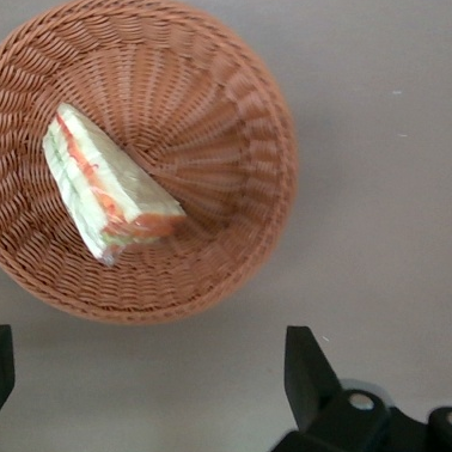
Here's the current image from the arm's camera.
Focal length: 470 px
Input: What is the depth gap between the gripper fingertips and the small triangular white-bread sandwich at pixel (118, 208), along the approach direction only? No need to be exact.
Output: It's 7 in.
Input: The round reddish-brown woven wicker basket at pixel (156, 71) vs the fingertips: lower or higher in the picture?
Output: The round reddish-brown woven wicker basket at pixel (156, 71) is higher in the picture.
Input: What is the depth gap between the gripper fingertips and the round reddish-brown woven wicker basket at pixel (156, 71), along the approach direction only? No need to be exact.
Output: It's 11 in.
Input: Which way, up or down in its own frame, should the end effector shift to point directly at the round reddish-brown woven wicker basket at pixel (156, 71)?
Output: It's up in the gripper's frame.
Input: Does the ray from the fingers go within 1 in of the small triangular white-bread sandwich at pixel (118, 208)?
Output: no
